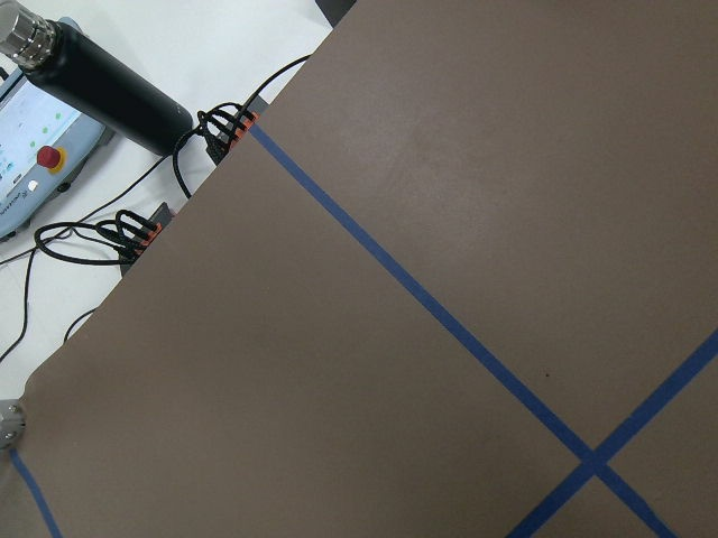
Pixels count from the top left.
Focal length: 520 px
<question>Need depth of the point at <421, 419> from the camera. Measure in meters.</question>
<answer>0.38 meters.</answer>
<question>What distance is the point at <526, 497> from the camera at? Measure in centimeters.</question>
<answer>34 centimeters.</answer>
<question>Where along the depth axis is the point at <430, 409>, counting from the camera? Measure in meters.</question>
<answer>0.38 meters.</answer>
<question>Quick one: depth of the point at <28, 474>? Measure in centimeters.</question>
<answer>51 centimeters.</answer>
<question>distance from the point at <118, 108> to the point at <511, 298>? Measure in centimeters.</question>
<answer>47 centimeters.</answer>
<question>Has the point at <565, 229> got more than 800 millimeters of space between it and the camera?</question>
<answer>No.</answer>
